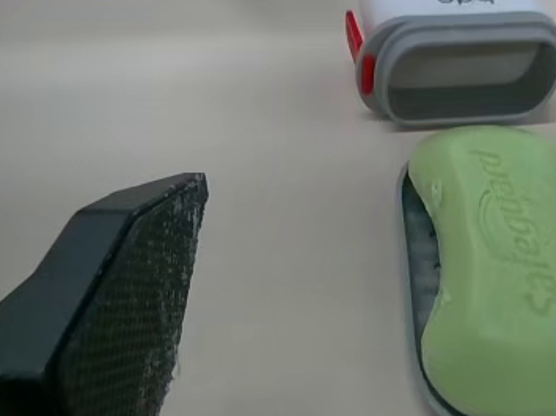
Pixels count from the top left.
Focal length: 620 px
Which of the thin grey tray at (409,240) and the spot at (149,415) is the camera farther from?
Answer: The thin grey tray at (409,240)
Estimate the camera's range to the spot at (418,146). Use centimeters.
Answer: Approx. 19.0 cm
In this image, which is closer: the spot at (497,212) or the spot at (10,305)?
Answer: The spot at (10,305)
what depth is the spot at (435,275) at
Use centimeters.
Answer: Approx. 17.0 cm
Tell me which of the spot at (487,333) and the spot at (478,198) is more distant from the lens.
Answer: The spot at (478,198)
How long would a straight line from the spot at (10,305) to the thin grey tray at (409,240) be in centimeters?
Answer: Approx. 13.1 cm
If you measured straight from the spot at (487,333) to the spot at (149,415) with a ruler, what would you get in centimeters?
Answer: Approx. 8.8 cm
